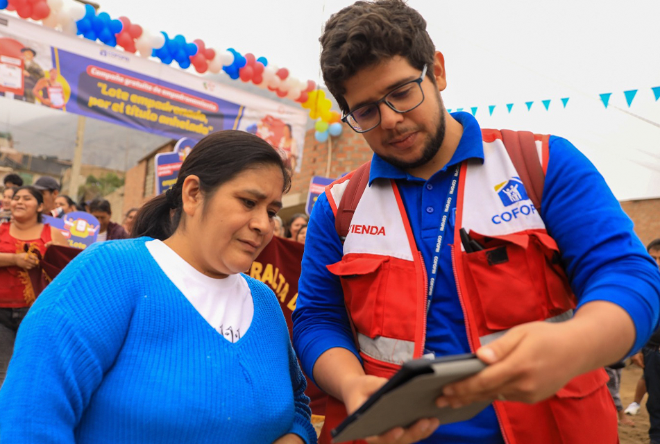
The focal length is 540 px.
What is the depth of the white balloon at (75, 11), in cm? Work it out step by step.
Endpoints: (65, 11), (85, 11)
Actual size ~ 28.7 cm
Size in the image = 85 - 65 = 20 px
Distance from the camera = focal length * actual size / size in the image = 540 * 28.7 / 20 = 774.9 cm
